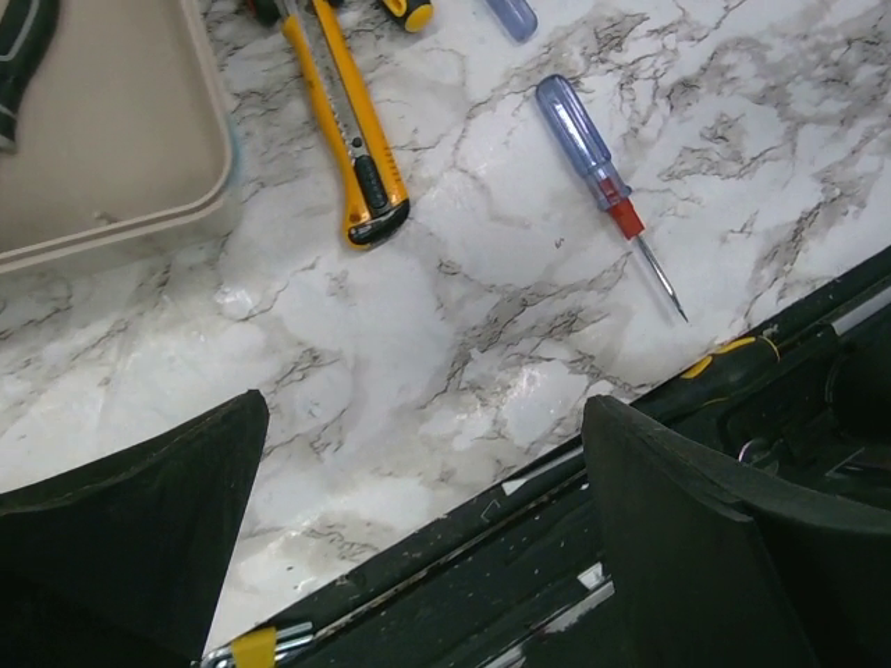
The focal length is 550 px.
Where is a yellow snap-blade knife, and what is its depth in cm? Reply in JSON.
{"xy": [376, 191], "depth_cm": 28.1}
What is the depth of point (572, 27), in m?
0.324
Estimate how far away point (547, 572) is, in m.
0.323
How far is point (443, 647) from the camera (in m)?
0.310
